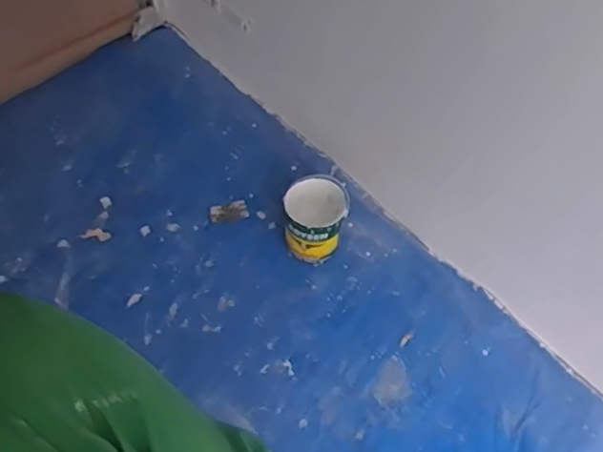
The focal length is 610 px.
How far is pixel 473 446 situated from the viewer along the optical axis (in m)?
1.491

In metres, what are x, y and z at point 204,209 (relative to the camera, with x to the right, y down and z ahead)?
(-0.293, -0.050, 1.840)

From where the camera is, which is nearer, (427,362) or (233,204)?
(427,362)

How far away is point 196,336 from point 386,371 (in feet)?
1.699

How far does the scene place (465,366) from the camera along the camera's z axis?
1.594 metres

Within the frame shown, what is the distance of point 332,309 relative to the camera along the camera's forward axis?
1.689m

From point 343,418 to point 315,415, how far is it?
0.070m

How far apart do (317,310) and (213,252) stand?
348mm

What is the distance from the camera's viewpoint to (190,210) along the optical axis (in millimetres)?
1836

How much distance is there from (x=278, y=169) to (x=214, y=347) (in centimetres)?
60.8

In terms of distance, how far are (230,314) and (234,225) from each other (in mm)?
283

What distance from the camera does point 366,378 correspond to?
5.186 ft

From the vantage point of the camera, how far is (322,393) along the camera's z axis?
5.130ft

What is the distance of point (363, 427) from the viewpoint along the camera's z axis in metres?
1.525

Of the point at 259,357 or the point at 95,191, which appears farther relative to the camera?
the point at 95,191

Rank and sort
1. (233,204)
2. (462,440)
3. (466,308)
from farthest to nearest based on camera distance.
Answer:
1. (233,204)
2. (466,308)
3. (462,440)

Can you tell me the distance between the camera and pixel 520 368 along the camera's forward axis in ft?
5.204

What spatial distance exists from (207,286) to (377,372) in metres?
0.529

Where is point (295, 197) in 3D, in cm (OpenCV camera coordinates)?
(-1.7, -7.7, 167.4)

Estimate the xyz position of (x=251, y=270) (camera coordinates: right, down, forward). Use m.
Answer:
(-0.144, 0.128, 1.751)

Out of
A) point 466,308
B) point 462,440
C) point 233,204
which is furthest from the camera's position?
point 233,204

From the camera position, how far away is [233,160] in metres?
1.934

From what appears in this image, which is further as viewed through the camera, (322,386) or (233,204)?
(233,204)
